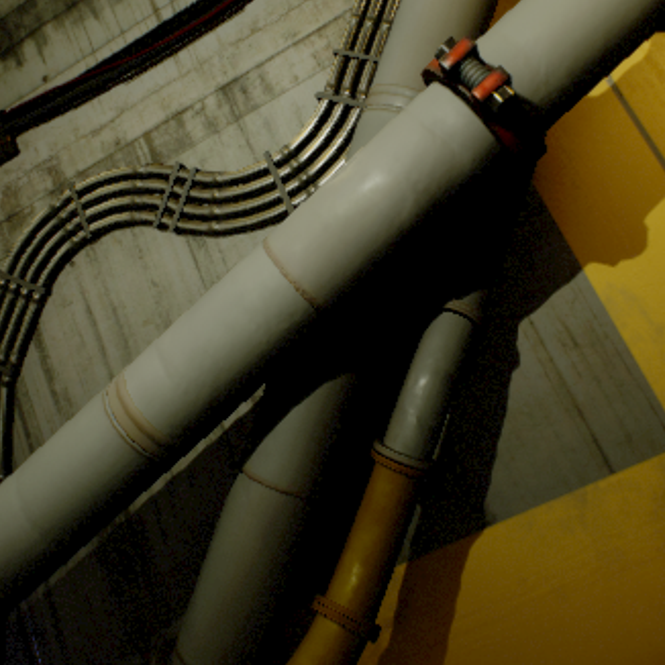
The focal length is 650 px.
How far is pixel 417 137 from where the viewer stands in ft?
8.78

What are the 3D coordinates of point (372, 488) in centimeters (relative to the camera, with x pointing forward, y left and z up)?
(316, -19, -72)

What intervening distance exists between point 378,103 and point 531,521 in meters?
2.37

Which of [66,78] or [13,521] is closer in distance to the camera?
[13,521]

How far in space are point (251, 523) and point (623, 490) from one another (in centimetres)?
192

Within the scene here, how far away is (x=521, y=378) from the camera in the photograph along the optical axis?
368cm

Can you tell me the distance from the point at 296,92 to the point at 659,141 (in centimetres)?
222

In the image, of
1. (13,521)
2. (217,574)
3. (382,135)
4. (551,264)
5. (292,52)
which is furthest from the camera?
(292,52)

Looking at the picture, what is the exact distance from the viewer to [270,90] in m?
4.23

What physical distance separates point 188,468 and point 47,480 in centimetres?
123

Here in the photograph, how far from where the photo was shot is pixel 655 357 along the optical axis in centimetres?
349

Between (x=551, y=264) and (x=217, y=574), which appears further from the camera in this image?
(x=551, y=264)

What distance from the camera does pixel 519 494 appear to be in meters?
3.65

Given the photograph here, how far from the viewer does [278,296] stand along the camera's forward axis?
2817 mm

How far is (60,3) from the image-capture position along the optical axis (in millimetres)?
4796

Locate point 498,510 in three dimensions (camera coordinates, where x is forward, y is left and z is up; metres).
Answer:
(3.67, -0.91, -0.95)

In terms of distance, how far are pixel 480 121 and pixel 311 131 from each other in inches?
65.5

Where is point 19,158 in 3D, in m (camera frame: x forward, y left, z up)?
(4.79, 2.35, 1.32)

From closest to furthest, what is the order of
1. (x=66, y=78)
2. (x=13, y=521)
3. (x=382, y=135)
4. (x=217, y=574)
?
(x=382, y=135), (x=13, y=521), (x=217, y=574), (x=66, y=78)

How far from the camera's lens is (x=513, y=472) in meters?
3.66

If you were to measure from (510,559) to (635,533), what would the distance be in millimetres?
650

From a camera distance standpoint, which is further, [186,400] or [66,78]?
[66,78]

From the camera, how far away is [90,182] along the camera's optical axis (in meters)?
4.49
